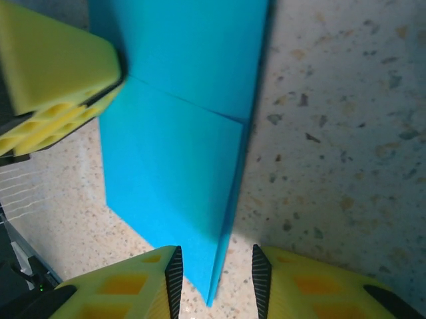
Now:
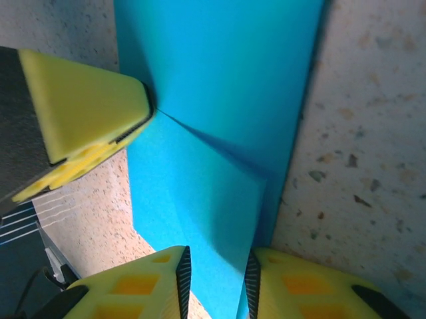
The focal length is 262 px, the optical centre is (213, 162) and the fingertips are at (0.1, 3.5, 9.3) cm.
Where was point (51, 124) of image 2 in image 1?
[16, 74]
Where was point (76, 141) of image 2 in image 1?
[43, 94]
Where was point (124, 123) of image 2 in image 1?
[95, 82]
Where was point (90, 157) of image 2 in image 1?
[59, 119]
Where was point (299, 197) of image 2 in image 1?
[259, 143]
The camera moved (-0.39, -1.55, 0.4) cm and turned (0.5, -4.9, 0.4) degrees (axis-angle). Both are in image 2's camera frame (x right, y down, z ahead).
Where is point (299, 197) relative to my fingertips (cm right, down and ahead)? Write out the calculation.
Match in image 1: (259, 143)
Lens distortion: small
Without the rotation = (259, 143) rotated by (-0.5, 4.9, -0.4) degrees = (282, 145)
Disparity in y = 145 − 197 = -52 px
Pixels from centre = 145 − 162 = -17 px
Depth = (focal length × move down − pixels from centre × move ahead) / disparity = (262 × (-1.55) − (-17) × 0.4) / (-52) = (-406.1 − (-6.8)) / (-52) = -399.3 / (-52) = 7.7 cm
Right of the camera = (x − centre x) × depth / focal length = (299 − 213) × 7.7 / 262 = 2.5 cm
Down from the camera = (y − centre y) × depth / focal length = (197 − 162) × 7.7 / 262 = 1.0 cm
From the fingertips = (right, down, depth) − fingertips = (2.5, 1.0, 7.7) − (0.1, 3.5, 9.3) = (2.4, -2.5, -1.6) cm
If I closed now, would that point be between the fingertips? no
